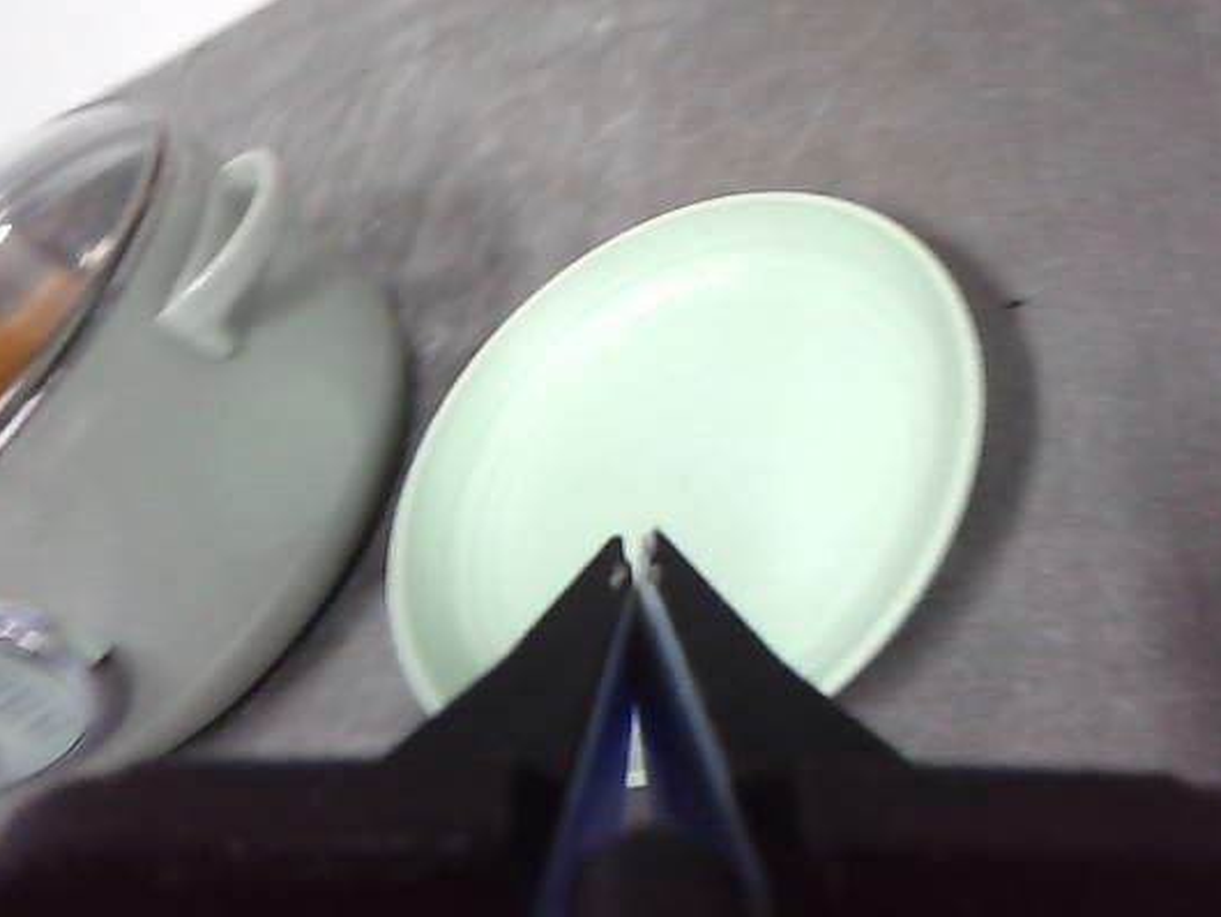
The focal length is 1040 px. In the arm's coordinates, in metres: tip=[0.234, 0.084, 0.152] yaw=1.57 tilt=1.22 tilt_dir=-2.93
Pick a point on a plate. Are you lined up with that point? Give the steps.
Plate: at (689, 436)
Spot straight below the gripper: (960, 907)
Error right in the image: about -0.053 m
Error up in the image: about 0.146 m
Image right, in the arm's axes = (cos(yaw), sin(yaw)) = (cos(1.57), sin(1.57)) = (0.001, 1.000)
Image up, in the arm's axes = (-sin(yaw), cos(yaw)) = (-1.000, 0.001)
Move = error right * image right + error up * image up = -0.053 * (0.001, 1.000) + 0.146 * (-1.000, 0.001) = (-0.146, -0.053) m
Goal = tip + move = (0.234, 0.084) + (-0.146, -0.053) = (0.088, 0.031) m
Distance to move = sqrt((-0.146)^2 + (-0.053)^2) = 0.155 m
Lined up (within 0.02 m)? 0.155 >= 0.02, so no
